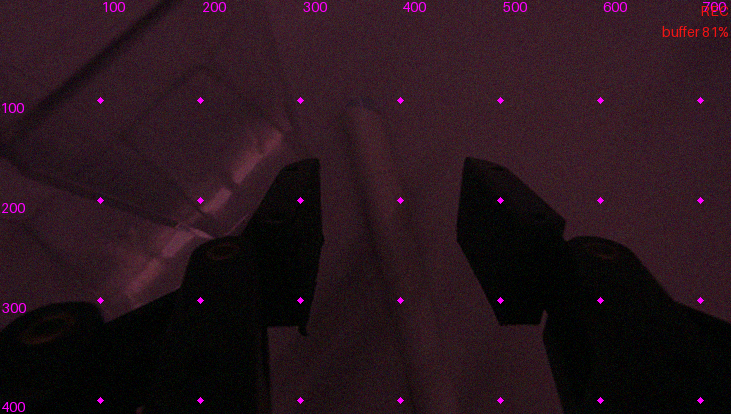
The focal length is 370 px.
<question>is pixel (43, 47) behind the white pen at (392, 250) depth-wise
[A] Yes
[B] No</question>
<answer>[A] Yes</answer>
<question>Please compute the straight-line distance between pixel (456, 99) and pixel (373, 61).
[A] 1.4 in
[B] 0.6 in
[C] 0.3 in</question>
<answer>[A] 1.4 in</answer>
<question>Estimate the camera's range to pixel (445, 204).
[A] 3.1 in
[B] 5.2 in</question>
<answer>[B] 5.2 in</answer>
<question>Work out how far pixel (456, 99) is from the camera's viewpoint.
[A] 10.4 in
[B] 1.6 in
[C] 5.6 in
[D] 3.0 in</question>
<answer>[C] 5.6 in</answer>
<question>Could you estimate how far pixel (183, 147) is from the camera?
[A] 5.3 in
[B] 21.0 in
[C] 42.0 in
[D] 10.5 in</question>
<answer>[A] 5.3 in</answer>
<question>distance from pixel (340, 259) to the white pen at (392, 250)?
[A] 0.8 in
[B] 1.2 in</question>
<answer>[A] 0.8 in</answer>
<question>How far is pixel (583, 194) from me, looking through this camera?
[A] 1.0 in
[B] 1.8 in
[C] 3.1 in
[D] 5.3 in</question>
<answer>[D] 5.3 in</answer>
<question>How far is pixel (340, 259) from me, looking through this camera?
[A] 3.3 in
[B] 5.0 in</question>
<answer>[B] 5.0 in</answer>
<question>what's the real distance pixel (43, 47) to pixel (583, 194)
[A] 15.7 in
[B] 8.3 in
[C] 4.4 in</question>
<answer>[B] 8.3 in</answer>
